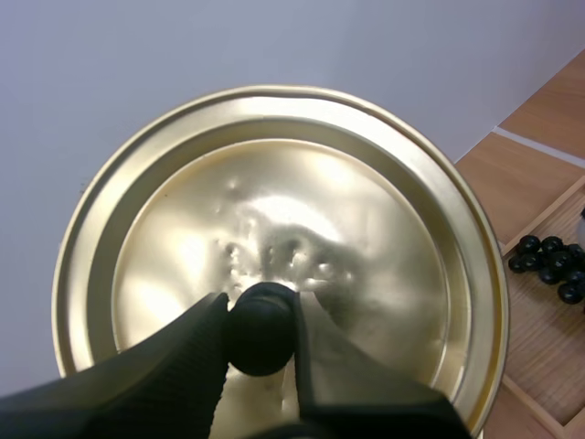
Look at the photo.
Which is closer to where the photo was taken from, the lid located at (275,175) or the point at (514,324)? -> the lid located at (275,175)
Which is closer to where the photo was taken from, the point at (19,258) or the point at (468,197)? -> the point at (468,197)
